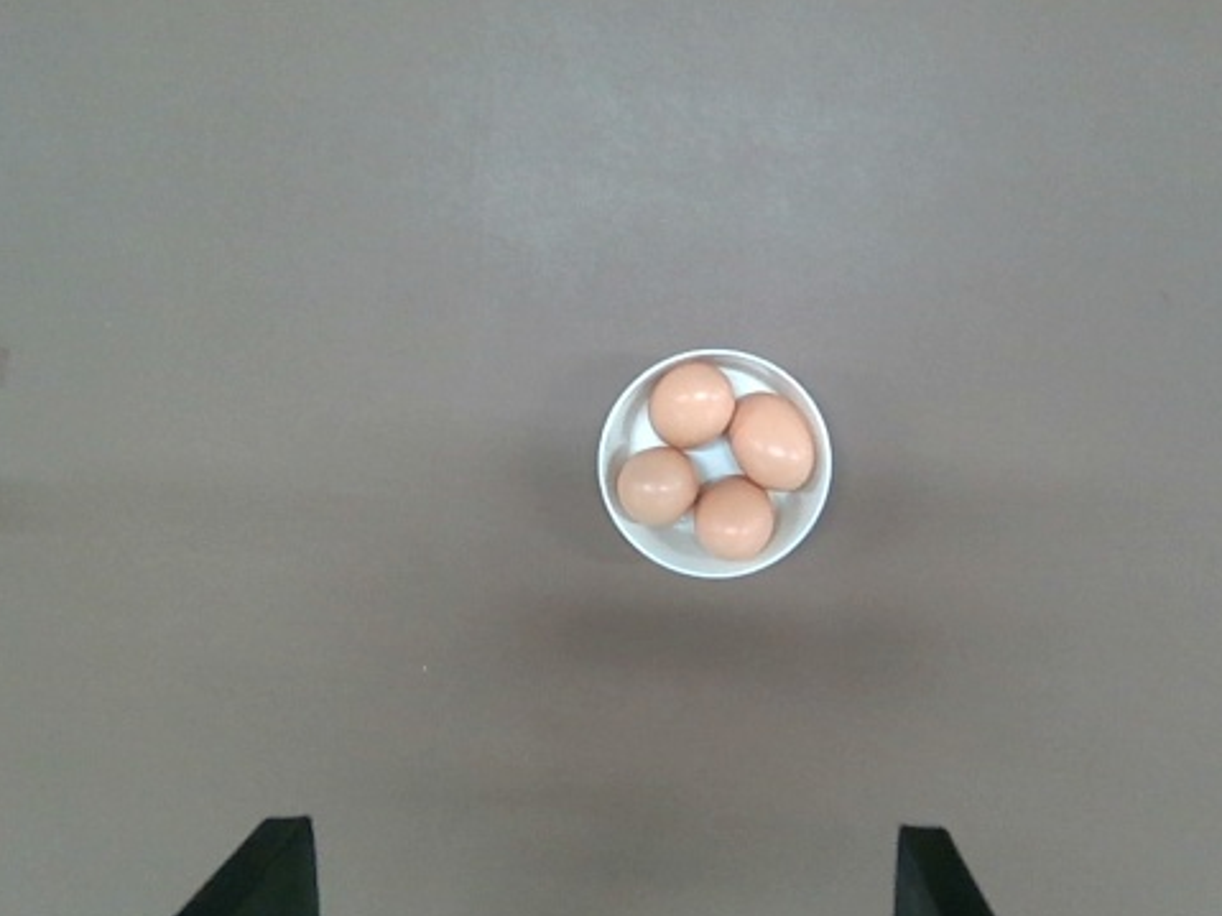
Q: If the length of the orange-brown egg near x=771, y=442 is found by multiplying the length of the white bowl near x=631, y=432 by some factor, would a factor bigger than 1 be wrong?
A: yes
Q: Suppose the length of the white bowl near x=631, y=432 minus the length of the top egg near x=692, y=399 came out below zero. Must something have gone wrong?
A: yes
